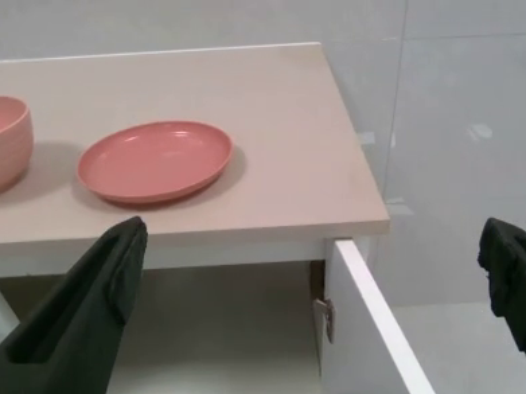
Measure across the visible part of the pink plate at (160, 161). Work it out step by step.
Physical span ≈ 16.2 cm
Endpoints: (78, 173), (231, 151)
Span in pixels = √((231 − 78)² + (173 − 151)²) = 155 px
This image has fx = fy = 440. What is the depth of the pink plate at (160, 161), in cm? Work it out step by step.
Depth = focal length × physical span ÷ span in pixels = 440 × 16.2 ÷ 155 = 46.0 cm
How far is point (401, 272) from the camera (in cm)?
130.2
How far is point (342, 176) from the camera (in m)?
0.457
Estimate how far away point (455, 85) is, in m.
0.925
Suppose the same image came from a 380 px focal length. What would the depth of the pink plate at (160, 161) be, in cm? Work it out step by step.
Depth = focal length × physical span ÷ span in pixels = 380 × 16.2 ÷ 155 = 39.7 cm
